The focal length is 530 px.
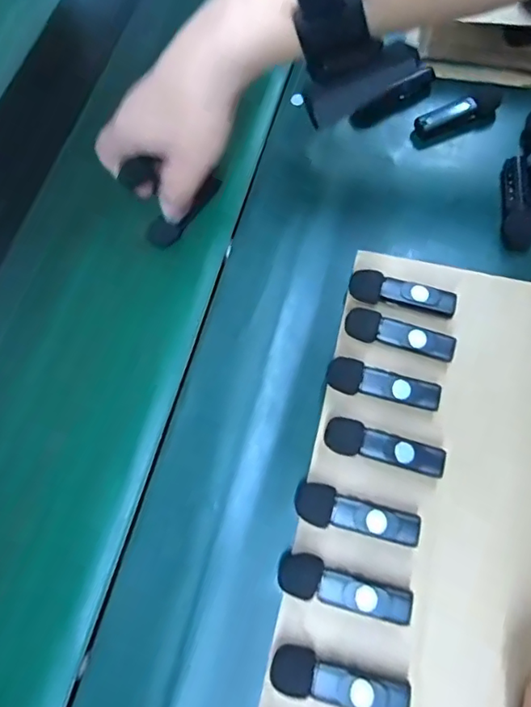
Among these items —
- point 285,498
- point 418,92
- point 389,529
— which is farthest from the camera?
point 418,92

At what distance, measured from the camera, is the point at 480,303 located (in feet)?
1.03

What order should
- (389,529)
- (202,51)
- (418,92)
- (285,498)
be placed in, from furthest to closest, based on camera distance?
(418,92) → (285,498) → (389,529) → (202,51)

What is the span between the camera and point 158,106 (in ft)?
0.91

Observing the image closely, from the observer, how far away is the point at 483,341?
0.31 meters

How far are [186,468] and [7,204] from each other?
3.478ft

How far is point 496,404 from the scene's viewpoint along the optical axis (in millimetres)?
307

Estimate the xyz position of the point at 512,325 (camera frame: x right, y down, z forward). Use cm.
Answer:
(15.0, -1.9, 31.2)

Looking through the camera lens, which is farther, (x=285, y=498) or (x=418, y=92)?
(x=418, y=92)

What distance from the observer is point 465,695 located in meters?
0.34

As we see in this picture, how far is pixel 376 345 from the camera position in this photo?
31.7 centimetres

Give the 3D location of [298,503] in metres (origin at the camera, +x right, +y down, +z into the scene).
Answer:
(0.020, 0.074, 0.301)

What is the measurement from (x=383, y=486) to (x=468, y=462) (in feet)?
0.16

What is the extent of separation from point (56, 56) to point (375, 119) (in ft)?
3.20

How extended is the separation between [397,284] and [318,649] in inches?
7.54

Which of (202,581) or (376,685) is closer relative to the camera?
(376,685)

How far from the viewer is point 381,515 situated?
0.958 feet

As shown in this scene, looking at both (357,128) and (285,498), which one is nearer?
(285,498)

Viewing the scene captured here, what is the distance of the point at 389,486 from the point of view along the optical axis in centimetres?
30.4

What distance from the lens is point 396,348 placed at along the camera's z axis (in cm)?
31.6

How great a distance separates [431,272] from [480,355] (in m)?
0.06

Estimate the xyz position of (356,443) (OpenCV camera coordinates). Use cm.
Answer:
(5.1, 4.5, 30.0)

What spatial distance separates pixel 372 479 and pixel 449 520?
0.145 ft
